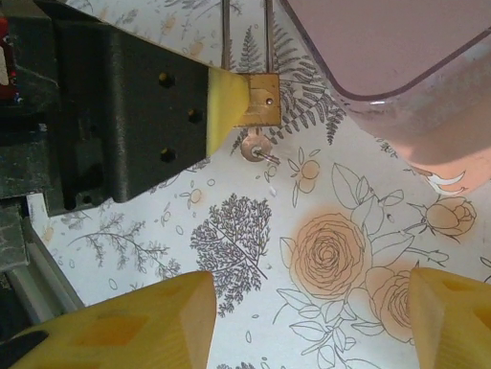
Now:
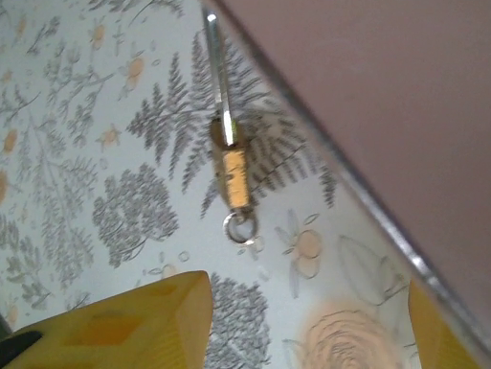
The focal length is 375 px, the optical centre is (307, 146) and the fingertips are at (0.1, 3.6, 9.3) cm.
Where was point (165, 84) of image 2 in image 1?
[218, 61]
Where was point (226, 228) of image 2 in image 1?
[248, 159]
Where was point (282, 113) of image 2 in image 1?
[306, 82]
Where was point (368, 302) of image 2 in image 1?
[346, 207]
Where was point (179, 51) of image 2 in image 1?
[233, 39]
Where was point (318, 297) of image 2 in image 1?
[310, 206]
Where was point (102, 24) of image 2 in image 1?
[174, 17]
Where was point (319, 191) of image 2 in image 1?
[323, 134]
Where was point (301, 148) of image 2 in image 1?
[315, 105]
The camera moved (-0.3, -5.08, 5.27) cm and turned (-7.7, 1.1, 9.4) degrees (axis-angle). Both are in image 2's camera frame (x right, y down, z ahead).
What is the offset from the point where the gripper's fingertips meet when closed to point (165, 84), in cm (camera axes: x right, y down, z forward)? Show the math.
Same point in image 1: (218, 61)
Lens distortion: small
Corrected for the turn = (218, 61) rotated by (7.7, -1.1, -9.4) degrees = (189, 23)
Disparity in y = 23 - 84 = -61 px
Pixels from centre = 23 - 146 = -123 px
Depth = (focal length * move down - pixels from centre * move ahead) / disparity = (375 * (-5.08) - (-123) * 5.27) / (-61) = (-1905 - (-648.21)) / (-61) = -1256.79 / (-61) = 20.6 cm
Right of the camera = (x - centre x) * depth / focal length = (165 - 307) * 20.6 / 375 = -7.8 cm
Down from the camera = (y - centre y) * depth / focal length = (84 - 146) * 20.6 / 375 = -3.4 cm
Offset = (right, down, depth) - fingertips = (-7.8, -3.4, 20.6) - (0.1, 3.6, 9.3) = (-7.9, -7.0, 11.3) cm
Would the fingertips close on that exact spot? no
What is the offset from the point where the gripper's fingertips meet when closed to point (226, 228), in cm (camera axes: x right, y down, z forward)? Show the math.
Same point in image 1: (248, 159)
Lens distortion: small
Corrected for the turn = (248, 159) rotated by (7.7, -1.1, -9.4) degrees = (239, 119)
Disparity in y = 119 - 228 = -109 px
Pixels from centre = 119 - 146 = -27 px
Depth = (focal length * move down - pixels from centre * move ahead) / disparity = (375 * (-5.08) - (-27) * 5.27) / (-109) = (-1905 - (-142.29)) / (-109) = -1762.71 / (-109) = 16.2 cm
Right of the camera = (x - centre x) * depth / focal length = (226 - 307) * 16.2 / 375 = -3.5 cm
Down from the camera = (y - centre y) * depth / focal length = (228 - 146) * 16.2 / 375 = 3.5 cm
Offset = (right, down, depth) - fingertips = (-3.5, 3.5, 16.2) - (0.1, 3.6, 9.3) = (-3.6, -0.1, 6.9) cm
Would the fingertips close on that exact spot? no
